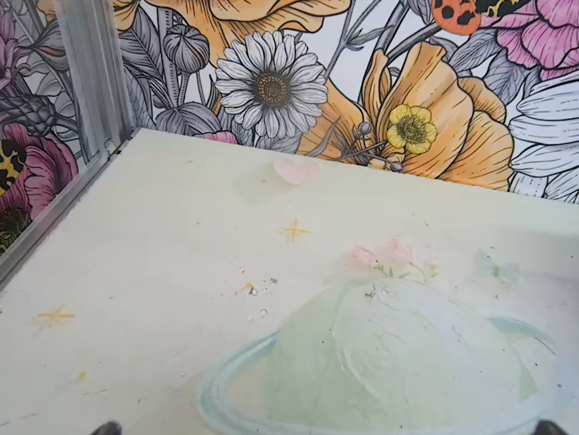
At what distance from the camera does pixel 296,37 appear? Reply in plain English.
The camera sees pixel 296,37 at a depth of 0.436 meters.
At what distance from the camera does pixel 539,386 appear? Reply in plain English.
The camera sees pixel 539,386 at a depth of 0.286 meters.
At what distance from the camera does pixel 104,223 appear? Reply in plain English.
The camera sees pixel 104,223 at a depth of 0.381 meters.
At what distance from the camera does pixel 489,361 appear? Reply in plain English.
The camera sees pixel 489,361 at a depth of 0.298 meters.
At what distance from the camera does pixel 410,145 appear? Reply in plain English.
The camera sees pixel 410,145 at a depth of 0.482 meters.
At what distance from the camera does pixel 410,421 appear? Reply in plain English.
The camera sees pixel 410,421 at a depth of 0.264 meters.
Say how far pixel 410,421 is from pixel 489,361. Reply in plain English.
Taking depth into account, pixel 410,421 and pixel 489,361 are 0.083 meters apart.
